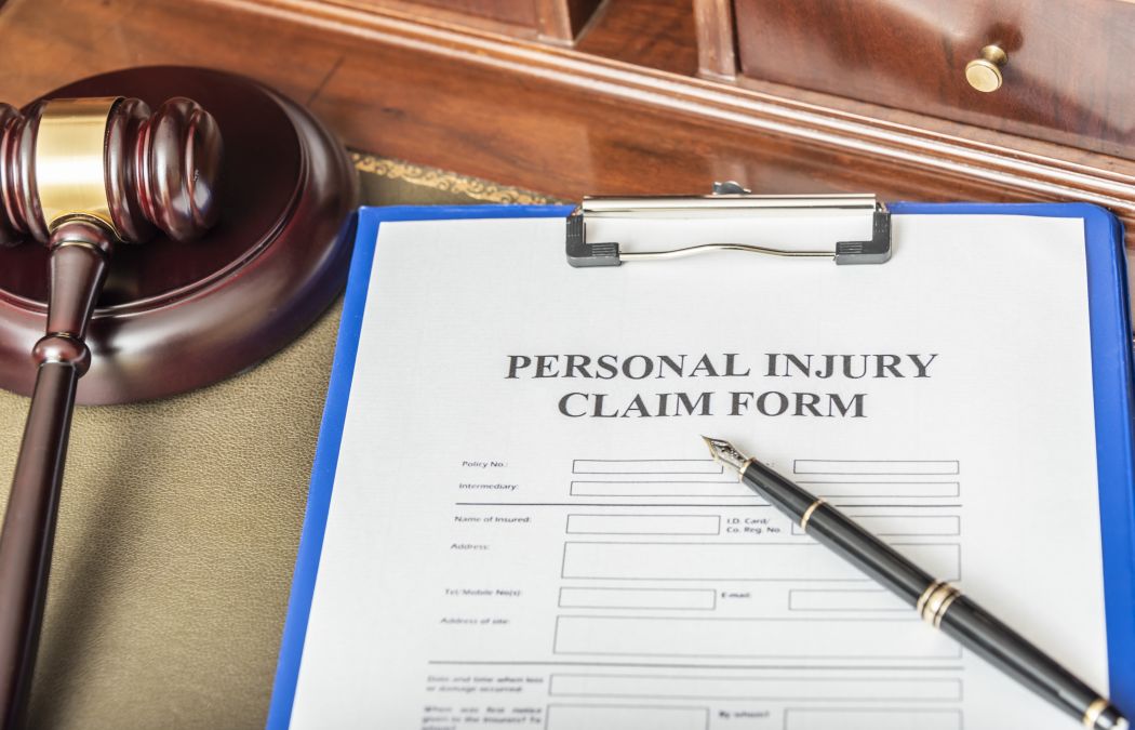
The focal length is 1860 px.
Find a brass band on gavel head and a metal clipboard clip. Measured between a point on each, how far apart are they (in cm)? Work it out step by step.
Brass band on gavel head: pixel (74, 161), depth ~ 55.4 cm
Metal clipboard clip: pixel (723, 206), depth ~ 55.8 cm
Difference across the image ~ 19.4 cm
Depth difference = 55.8 - 55.4 = 0.4 cm
Straight-line distance = sqrt(difference across the image**2 + depth difference**2) = sqrt(19.4**2 + 0.4**2) = 19.4 cm
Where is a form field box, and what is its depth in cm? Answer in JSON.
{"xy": [756, 689], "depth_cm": 48.7}
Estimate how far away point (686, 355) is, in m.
0.539
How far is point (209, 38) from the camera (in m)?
0.700
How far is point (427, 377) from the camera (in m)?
0.545
